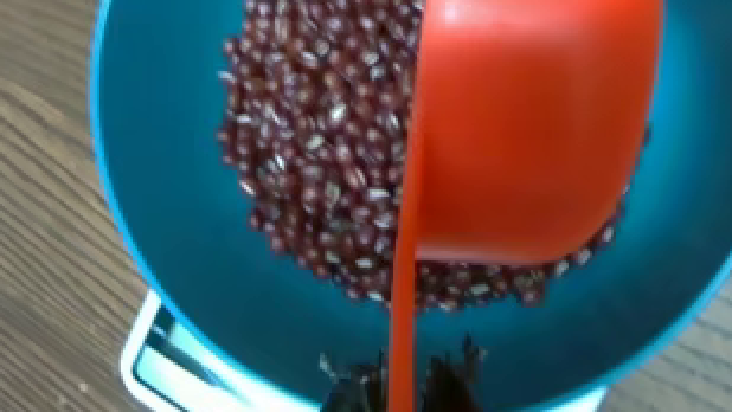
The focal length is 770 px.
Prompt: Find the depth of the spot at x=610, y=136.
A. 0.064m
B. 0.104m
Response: B

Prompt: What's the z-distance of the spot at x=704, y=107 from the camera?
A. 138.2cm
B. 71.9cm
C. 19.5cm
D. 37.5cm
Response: C

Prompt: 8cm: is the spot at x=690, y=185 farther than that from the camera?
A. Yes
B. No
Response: A

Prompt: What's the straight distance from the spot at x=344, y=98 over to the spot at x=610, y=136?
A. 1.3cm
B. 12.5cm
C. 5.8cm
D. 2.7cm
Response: B

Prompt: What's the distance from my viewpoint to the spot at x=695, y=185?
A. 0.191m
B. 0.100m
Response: A

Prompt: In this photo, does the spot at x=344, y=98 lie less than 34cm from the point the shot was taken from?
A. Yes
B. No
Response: A

